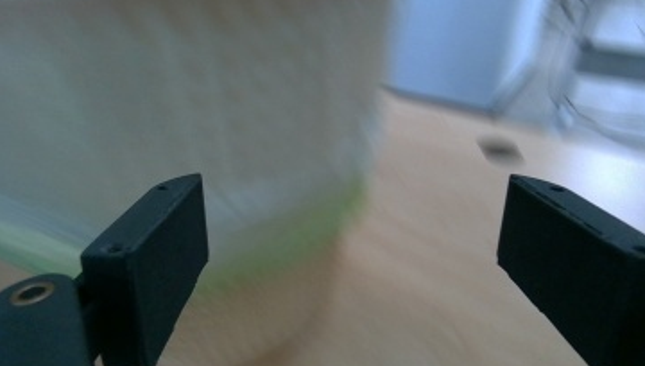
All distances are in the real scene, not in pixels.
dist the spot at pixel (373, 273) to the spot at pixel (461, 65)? about 1.722m
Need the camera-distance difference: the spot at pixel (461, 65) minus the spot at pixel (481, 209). about 1.416m
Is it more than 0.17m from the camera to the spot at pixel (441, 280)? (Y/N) Y
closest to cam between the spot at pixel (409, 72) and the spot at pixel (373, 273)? the spot at pixel (373, 273)
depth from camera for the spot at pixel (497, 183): about 0.451m
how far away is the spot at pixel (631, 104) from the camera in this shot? about 2.019m
